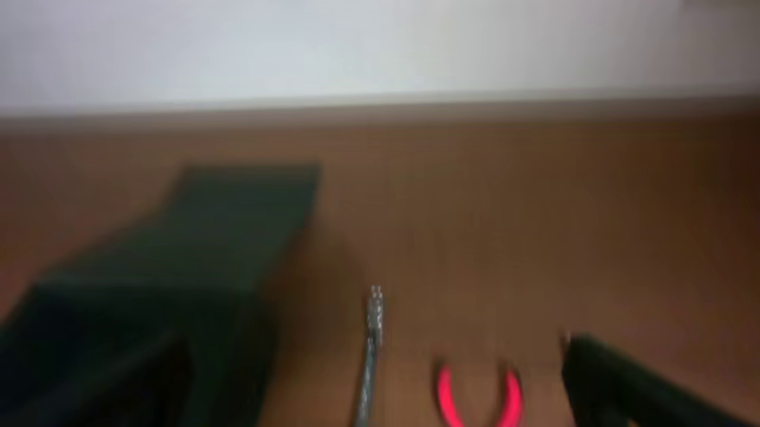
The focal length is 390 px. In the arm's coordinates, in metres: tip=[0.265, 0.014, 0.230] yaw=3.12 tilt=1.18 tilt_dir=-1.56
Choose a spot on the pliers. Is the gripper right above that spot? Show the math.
Pliers: at (507, 409)
Spot straight below the gripper: below the picture
Offset right in the picture ≈ 0.084 m
Offset up in the picture ≈ 0.050 m
Picture right, in the arm's axes = (cos(yaw), sin(yaw)) = (cos(3.12), sin(3.12)) = (-1.000, 0.022)
Picture up, in the arm's axes = (-sin(yaw), cos(yaw)) = (-0.022, -1.000)
Move = offset right × picture right + offset up × picture up = 0.084 × (-1.000, 0.022) + 0.050 × (-0.022, -1.000) = (-0.085, -0.048) m
Goal = tip + move = (0.265, 0.014) + (-0.085, -0.048) = (0.180, -0.034) m
Length of the move = √((-0.085)² + (-0.048)²) = 0.098 m
Lined up (within 0.02 m)? 0.098 ≥ 0.02, so no
